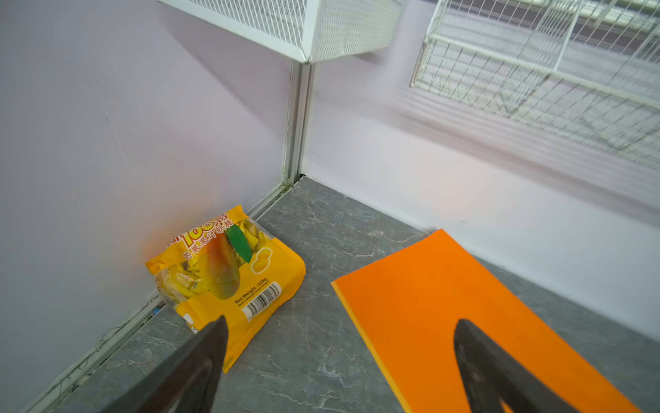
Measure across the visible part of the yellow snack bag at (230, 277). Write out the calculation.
Actual size ~ 14.6 cm
Edges: (190, 230), (266, 319)
Size in the image = sqrt((266 - 190)**2 + (319 - 230)**2) = 117 px
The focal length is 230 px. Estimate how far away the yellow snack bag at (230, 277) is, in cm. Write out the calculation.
Depth = focal length * actual size / size in the image = 230 * 14.6 / 117 = 28.7 cm
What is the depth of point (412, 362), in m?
0.30
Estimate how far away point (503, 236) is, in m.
0.47
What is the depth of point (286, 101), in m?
0.46
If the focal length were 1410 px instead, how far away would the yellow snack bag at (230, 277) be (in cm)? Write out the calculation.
Depth = focal length * actual size / size in the image = 1410 * 14.6 / 117 = 175.9 cm
